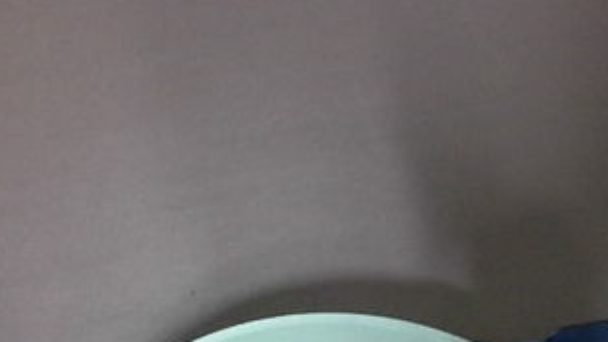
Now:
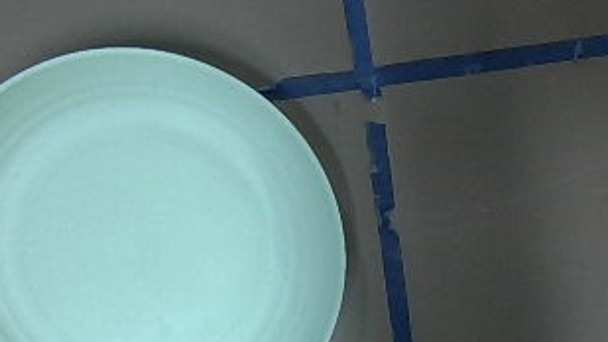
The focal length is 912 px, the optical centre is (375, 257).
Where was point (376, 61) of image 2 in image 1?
out of view
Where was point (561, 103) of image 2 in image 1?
out of view
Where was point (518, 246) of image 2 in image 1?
out of view
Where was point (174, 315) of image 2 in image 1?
out of view
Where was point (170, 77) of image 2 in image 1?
out of view
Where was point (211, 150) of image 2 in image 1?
out of view
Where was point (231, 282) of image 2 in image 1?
out of view
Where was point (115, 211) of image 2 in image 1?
out of view
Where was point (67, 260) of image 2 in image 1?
out of view
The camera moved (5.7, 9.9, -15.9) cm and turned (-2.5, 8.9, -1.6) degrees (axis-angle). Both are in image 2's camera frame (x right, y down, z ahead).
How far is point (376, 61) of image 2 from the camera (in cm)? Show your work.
Match in image 1: out of view, so can't triangulate
Depth by eye ~ 45.2 cm
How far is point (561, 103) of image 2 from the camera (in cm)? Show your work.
Match in image 1: out of view, so can't triangulate
Depth by eye ~ 46.2 cm
